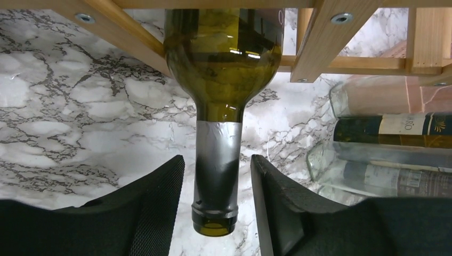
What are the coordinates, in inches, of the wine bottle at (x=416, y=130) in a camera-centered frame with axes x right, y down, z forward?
[9.5, 0.0, 11.5]
